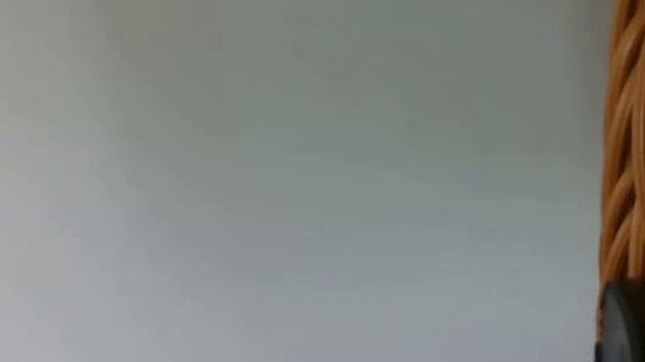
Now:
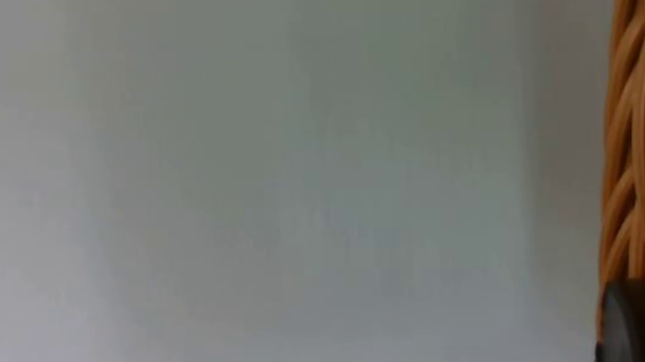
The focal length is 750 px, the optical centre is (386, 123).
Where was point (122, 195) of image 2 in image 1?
[185, 357]
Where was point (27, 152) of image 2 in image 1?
[115, 335]
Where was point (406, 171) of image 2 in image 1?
[406, 315]
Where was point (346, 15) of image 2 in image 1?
[348, 203]
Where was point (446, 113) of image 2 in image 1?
[437, 267]
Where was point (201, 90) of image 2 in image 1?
[237, 274]
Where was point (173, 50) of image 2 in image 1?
[214, 249]
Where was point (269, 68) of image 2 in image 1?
[288, 251]
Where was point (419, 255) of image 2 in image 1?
out of view
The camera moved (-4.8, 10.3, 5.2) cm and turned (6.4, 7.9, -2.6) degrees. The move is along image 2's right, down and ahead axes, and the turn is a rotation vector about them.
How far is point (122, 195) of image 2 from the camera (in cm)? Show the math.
Match in image 1: (185, 357)
Lens distortion: small
Without the rotation = (185, 357) rotated by (-6.4, -7.9, 2.6) degrees = (44, 455)
Parallax in y = 455 - 195 = 260 px
Pixels from centre = 455 - 123 = 332 px
Depth = (focal length × move down - pixels from centre × move ahead) / parallax = (750 × 10.3 - 332 × 5.2) / 260 = (7725 - 1726.4) / 260 = 5998.6 / 260 = 23.1 cm
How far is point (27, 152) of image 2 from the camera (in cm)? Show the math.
Match in image 1: (115, 335)
Lens distortion: small
Without the rotation = (115, 335) rotated by (-6.4, -7.9, 2.6) degrees = (-36, 430)
Parallax in y = 430 - 152 = 278 px
Pixels from centre = 430 - 123 = 307 px
Depth = (focal length × move down - pixels from centre × move ahead) / parallax = (750 × 10.3 - 307 × 5.2) / 278 = (7725 - 1596.4) / 278 = 6128.6 / 278 = 22.0 cm
